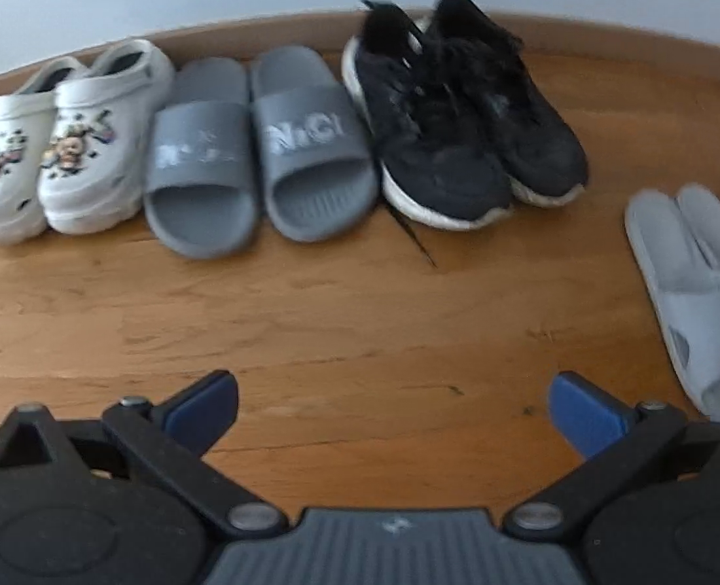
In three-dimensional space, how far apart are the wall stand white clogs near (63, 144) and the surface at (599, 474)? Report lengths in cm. ~45.6 centimeters.
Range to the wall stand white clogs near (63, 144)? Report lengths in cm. ~36.5 centimeters.
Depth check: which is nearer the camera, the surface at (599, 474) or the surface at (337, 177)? The surface at (599, 474).
